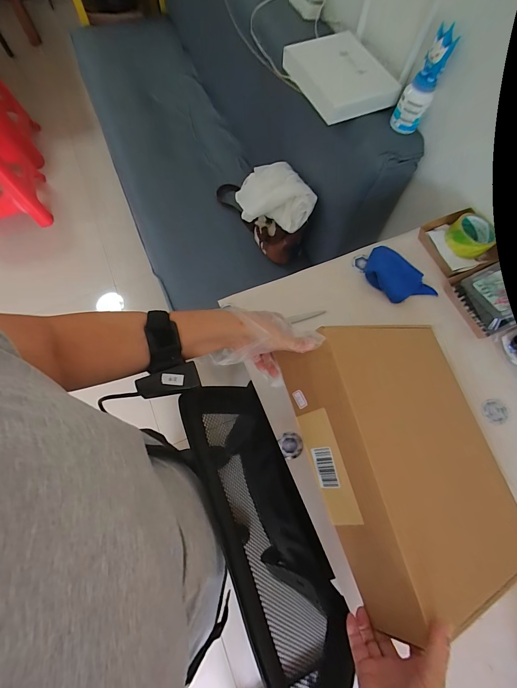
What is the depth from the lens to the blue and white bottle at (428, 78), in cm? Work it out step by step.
Edges: (454, 23), (398, 133)
True span across the view ≈ 25.6 cm
Span in pixels = √((454 - 398)² + (133 - 23)²) = 123 px
Focal length ≈ 320 px
Depth = focal length · true span / span in pixels = 320 · 25.6 / 123 = 66.6 cm
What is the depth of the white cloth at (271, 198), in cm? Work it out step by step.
Edges: (235, 197), (317, 197)
True span across the view ≈ 24.9 cm
Span in pixels = 317 - 235 = 82 px
Depth = focal length · true span / span in pixels = 320 · 24.9 / 82 = 97.2 cm
